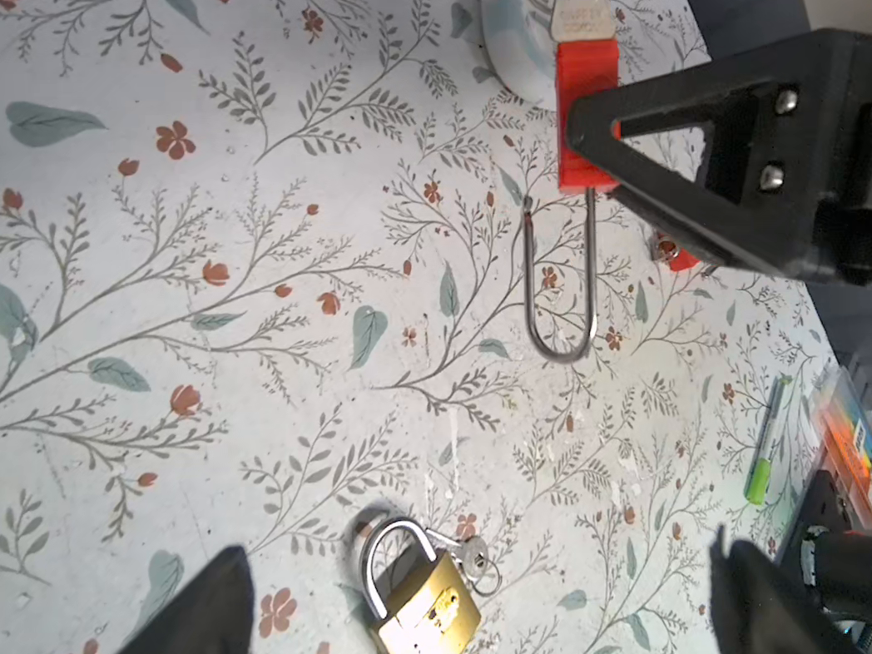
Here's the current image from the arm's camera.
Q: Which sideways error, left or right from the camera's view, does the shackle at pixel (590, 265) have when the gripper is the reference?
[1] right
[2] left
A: [1]
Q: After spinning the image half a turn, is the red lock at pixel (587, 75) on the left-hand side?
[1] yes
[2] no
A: [1]
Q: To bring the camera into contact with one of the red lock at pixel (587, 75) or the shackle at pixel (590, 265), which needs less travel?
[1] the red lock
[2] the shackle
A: [1]
